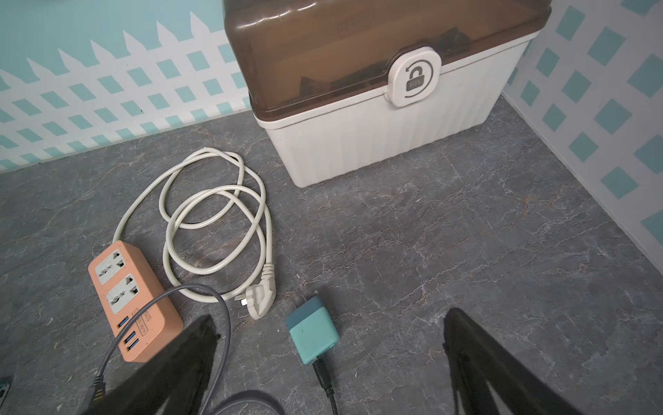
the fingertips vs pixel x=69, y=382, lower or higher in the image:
higher
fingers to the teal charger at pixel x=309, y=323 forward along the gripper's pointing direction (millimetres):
98
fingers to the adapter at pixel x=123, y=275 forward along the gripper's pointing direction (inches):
6.4
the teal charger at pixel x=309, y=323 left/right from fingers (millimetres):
18 to the left
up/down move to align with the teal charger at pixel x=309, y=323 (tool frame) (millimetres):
123 down
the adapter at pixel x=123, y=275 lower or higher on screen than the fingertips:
higher
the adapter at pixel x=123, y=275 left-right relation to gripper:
left
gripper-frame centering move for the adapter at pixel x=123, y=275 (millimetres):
264 to the left; 126 down
